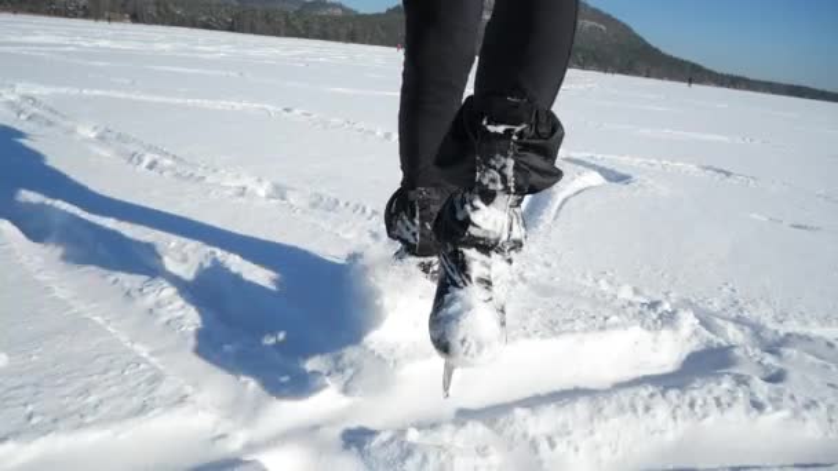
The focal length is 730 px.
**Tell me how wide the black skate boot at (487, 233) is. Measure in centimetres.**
9.4 centimetres wide.

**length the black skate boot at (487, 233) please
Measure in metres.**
Estimated 0.320 metres.

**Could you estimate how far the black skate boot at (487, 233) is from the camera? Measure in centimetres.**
Depth: 77.6 centimetres.

